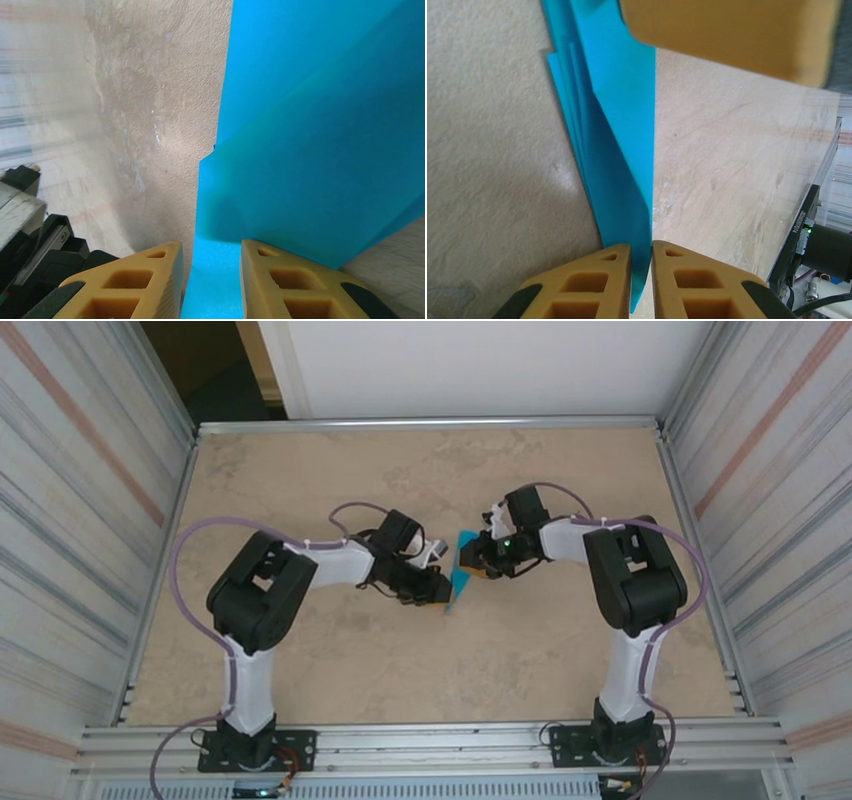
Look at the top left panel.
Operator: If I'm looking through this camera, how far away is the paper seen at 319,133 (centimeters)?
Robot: Depth: 6.3 cm.
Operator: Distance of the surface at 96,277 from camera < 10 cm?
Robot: yes
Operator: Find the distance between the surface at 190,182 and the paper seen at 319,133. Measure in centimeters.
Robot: Straight line: 6.6 cm.
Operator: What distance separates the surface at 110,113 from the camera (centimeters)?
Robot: About 16.9 cm.
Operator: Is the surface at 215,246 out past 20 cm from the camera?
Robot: no
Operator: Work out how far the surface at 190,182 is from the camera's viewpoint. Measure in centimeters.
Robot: Looks like 11.6 cm.
